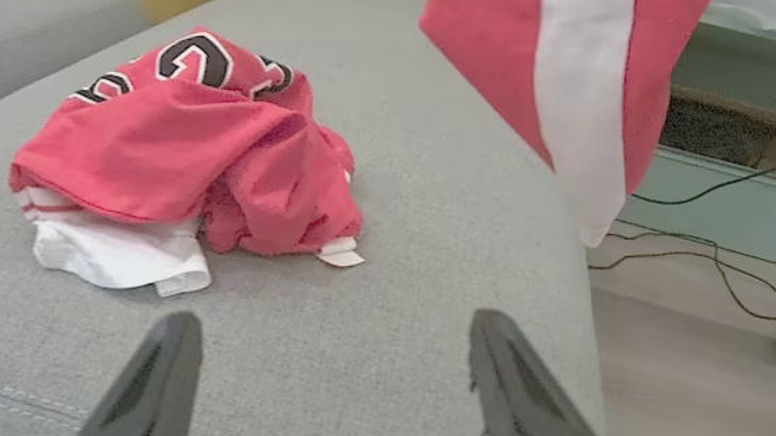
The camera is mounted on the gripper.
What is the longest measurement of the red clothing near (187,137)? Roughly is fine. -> About 0.17 m.
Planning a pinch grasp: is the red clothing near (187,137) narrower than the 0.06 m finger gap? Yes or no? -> No.
